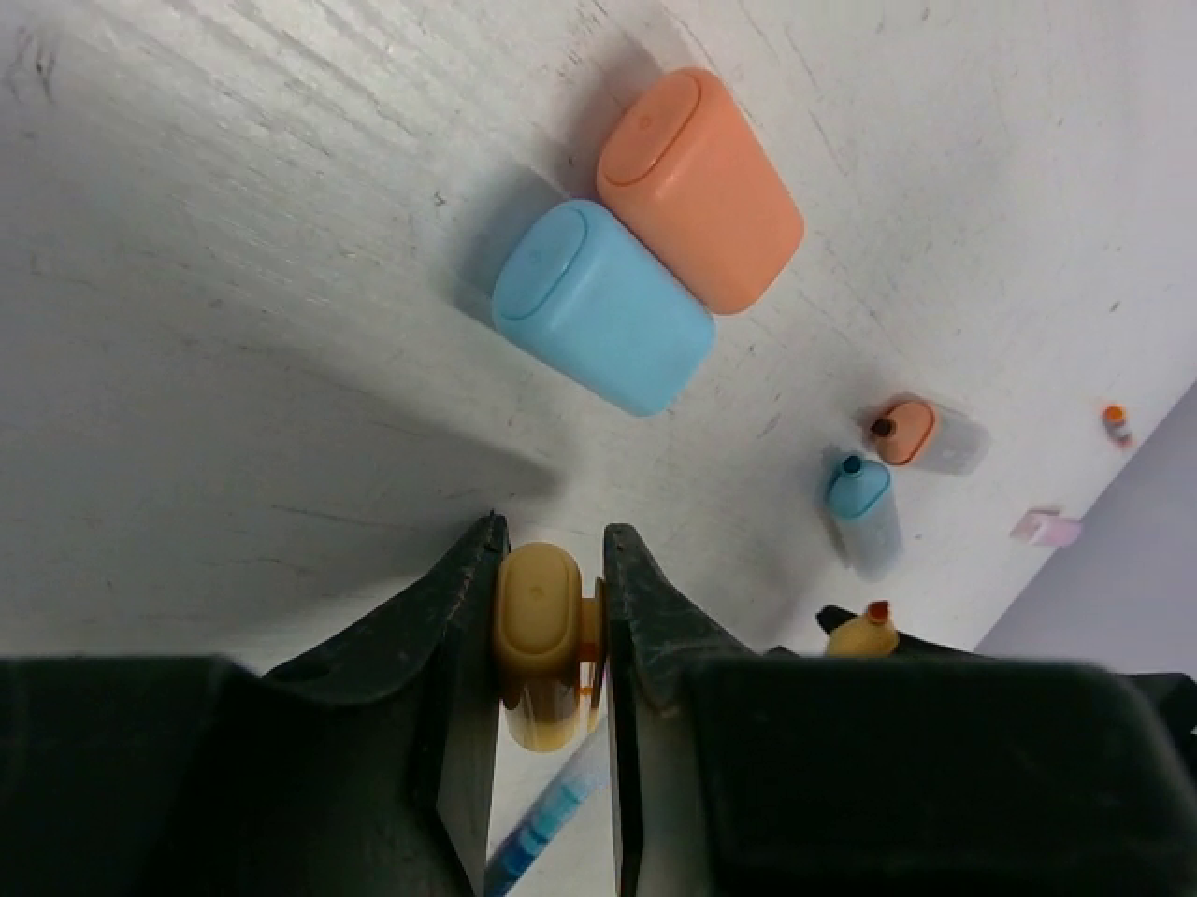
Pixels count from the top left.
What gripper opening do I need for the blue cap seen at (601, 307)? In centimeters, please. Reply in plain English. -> In reality, the blue cap seen at (601, 307) is 2 cm wide.
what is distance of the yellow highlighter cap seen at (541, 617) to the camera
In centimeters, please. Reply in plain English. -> Looking through the camera, the yellow highlighter cap seen at (541, 617) is about 12 cm away.
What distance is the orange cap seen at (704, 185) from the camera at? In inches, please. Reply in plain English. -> The depth of the orange cap seen at (704, 185) is 4 in.
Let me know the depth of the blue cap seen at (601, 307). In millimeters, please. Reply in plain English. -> The blue cap seen at (601, 307) lies at roughly 107 mm from the camera.
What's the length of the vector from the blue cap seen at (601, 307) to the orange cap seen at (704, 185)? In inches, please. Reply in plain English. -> The distance from the blue cap seen at (601, 307) to the orange cap seen at (704, 185) is 1 in.
